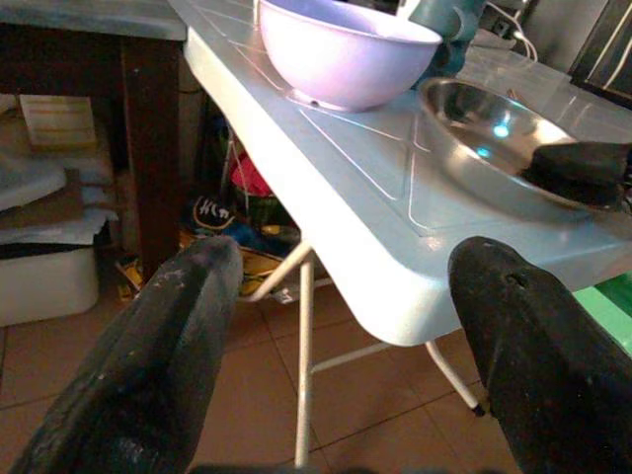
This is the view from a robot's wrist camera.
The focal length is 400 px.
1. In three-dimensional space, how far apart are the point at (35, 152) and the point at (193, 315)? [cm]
97.6cm.
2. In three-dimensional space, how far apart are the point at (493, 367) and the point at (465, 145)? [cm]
18.4cm.
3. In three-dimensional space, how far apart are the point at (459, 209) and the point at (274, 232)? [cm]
67.5cm.
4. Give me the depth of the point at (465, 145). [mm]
235mm.
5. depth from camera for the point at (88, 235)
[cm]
77.8cm.
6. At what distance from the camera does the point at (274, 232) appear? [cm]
88.3cm.
